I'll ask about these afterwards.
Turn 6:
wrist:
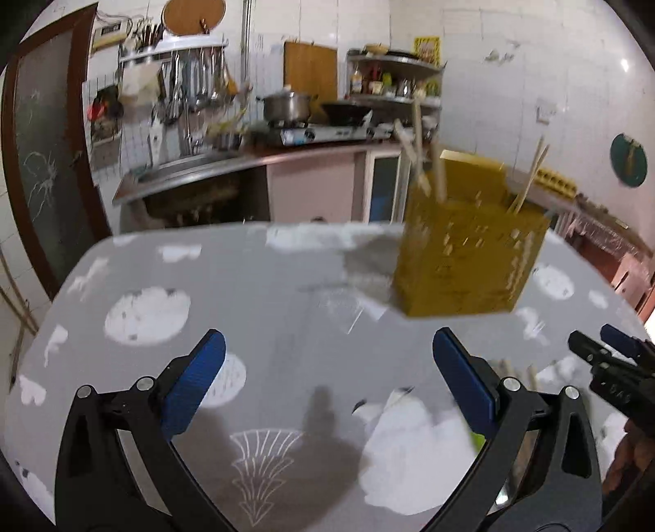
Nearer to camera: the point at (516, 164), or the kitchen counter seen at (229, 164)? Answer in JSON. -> {"result": "kitchen counter seen at (229, 164)"}
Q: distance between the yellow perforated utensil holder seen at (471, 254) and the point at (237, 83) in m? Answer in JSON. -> {"result_m": 1.481}
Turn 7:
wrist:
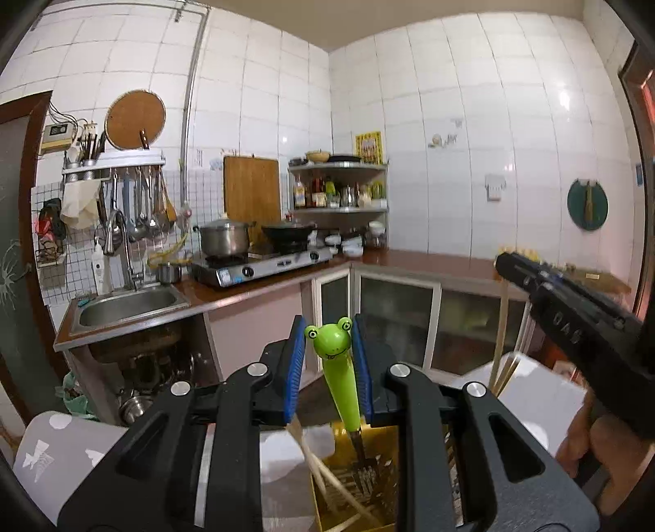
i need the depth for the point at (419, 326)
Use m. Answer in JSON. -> {"result_m": 1.294}
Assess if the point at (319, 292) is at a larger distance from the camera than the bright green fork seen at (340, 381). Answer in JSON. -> {"result": true}
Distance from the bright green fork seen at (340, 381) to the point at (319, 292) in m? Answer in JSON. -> {"result_m": 1.213}
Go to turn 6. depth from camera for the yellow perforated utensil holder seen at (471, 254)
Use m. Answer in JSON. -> {"result_m": 0.210}
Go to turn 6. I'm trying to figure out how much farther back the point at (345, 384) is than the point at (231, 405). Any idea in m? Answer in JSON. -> {"result_m": 0.025}
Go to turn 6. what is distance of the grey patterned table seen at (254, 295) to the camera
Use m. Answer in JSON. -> {"result_m": 0.274}
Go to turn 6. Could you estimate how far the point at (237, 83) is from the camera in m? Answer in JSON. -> {"result_m": 1.101}
